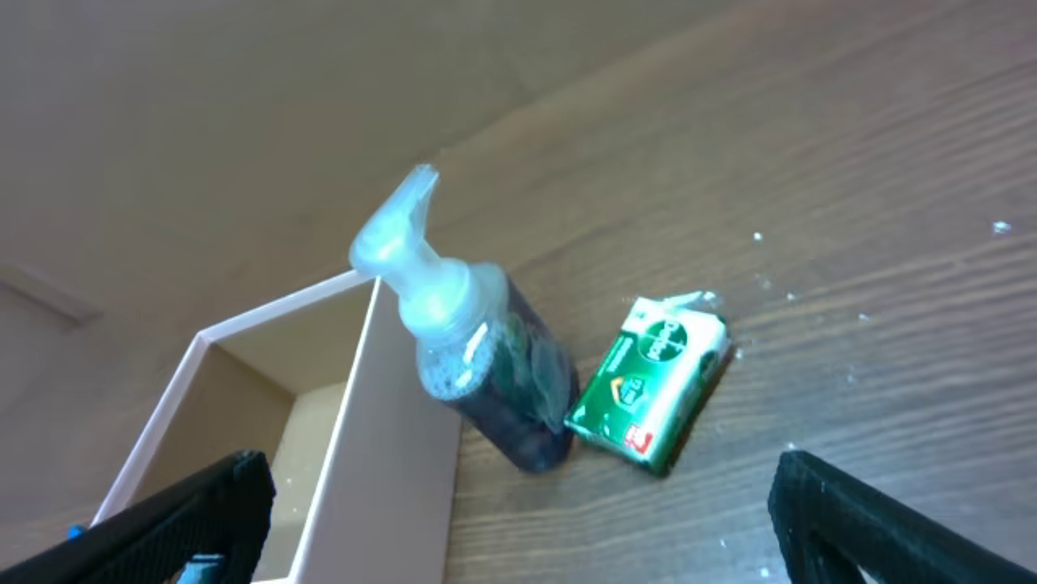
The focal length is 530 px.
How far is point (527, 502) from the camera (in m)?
0.297
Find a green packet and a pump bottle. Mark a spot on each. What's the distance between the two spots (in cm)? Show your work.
Green packet: pixel (658, 390), depth ≈ 26.8 cm
Pump bottle: pixel (485, 365), depth ≈ 24.3 cm
Gap across the image ≈ 8.9 cm
Depth gap = 26.8 − 24.3 = 2.5 cm
Distance = √(gap across the image² + depth gap²) = √(8.9² + 2.5²) = 9.2 cm
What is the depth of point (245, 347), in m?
0.412
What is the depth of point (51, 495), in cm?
56.7
